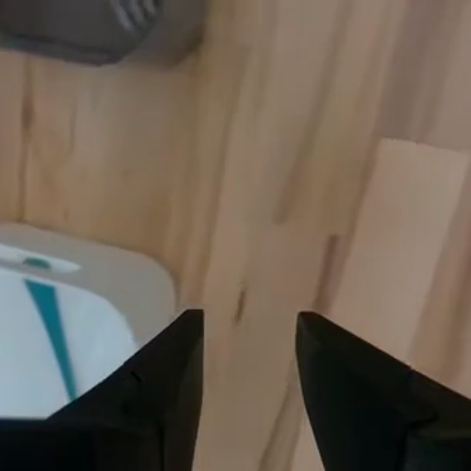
Hand placement for shoving the blue-handled utensil at (52, 331) toward the gripper: left or right side of it, from the camera's view? left
Which side of the blue-handled utensil at (52, 331) is its far side from the gripper, right or left, as the camera sees it? left
